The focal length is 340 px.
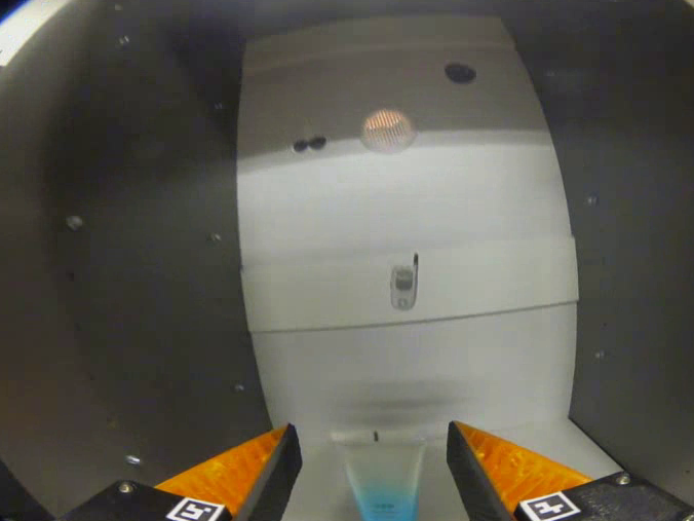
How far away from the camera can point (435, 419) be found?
295mm

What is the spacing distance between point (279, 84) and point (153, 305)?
319 millimetres

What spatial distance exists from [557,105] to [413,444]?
1.377ft

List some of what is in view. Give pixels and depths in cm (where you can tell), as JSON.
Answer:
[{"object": "tube", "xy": [385, 497]}, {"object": "back wall", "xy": [411, 212], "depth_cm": 31.1}, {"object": "mobile phone", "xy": [405, 287], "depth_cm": 30.5}]

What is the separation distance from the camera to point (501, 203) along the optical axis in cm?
29.5

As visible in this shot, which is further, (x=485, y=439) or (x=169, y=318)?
(x=169, y=318)

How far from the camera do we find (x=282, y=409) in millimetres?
324

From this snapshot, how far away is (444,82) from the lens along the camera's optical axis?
1.045 ft

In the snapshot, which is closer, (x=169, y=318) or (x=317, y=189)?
(x=169, y=318)

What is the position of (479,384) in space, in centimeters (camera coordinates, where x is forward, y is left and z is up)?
(28.9, -12.9, -13.8)

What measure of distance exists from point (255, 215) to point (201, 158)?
90mm

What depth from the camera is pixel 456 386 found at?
293 millimetres

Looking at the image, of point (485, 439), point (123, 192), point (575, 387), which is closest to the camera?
point (485, 439)

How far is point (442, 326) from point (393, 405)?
10.5 centimetres

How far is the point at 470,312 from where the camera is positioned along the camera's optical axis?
292 millimetres

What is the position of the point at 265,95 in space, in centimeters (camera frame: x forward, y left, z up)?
(35.5, 10.3, 23.0)

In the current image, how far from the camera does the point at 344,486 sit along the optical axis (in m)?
0.24

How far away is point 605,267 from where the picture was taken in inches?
8.66
